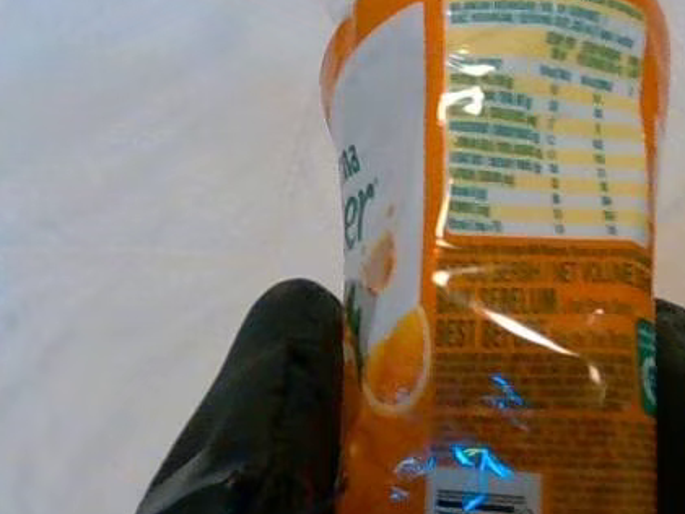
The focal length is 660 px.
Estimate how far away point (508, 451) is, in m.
0.06
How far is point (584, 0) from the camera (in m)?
0.07
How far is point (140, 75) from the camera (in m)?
0.20
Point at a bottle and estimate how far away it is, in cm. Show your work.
Position in the image: (497, 62)
Edges: (345, 274), (651, 274)
Size in pixels = 651 - 345 = 306 px
True size ≈ 3.3 cm
Depth = focal length × true size / size in pixels = 660 × 3.3 / 306 = 7.1 cm
